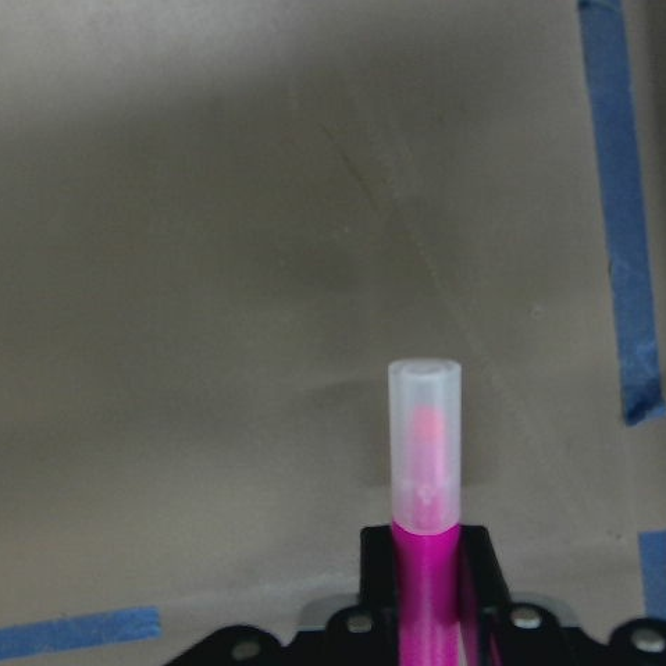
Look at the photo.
Input: What's the spacing between the jaw tips and the pen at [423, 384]? Measure in cm.
Output: ~5.1 cm.
